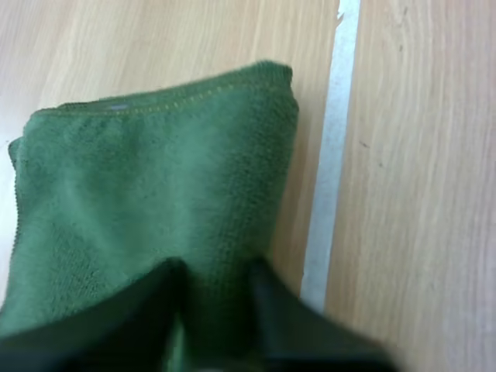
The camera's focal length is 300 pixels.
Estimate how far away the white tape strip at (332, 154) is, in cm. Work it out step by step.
Physical size ≈ 1.2 cm
Edges: (320, 153), (343, 156)
Apparent size = √((343 - 320)² + (156 - 153)²) = 23 px
Depth = focal length · physical size / apparent size = 300 · 1.2 / 23 = 15.7 cm
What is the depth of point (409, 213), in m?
0.138
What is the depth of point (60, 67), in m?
0.256
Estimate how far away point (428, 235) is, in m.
0.134
